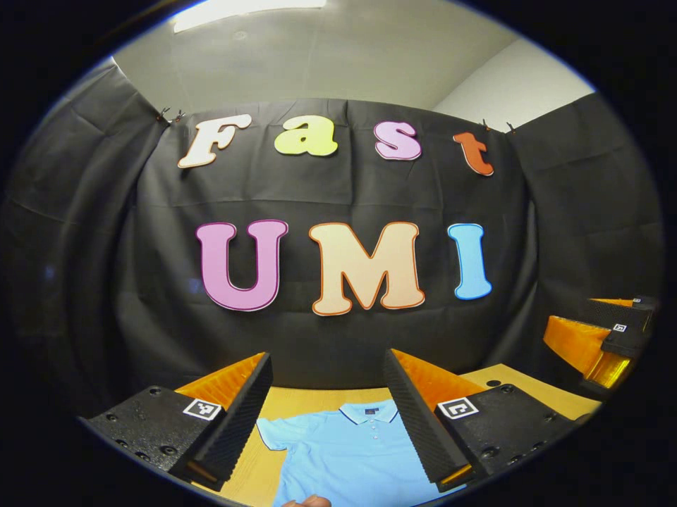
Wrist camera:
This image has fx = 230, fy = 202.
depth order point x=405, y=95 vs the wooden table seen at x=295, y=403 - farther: Point x=405, y=95
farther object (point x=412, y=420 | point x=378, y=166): Point x=378, y=166
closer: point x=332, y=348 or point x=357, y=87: Point x=332, y=348
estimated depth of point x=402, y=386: 101 mm
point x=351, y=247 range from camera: 648 mm
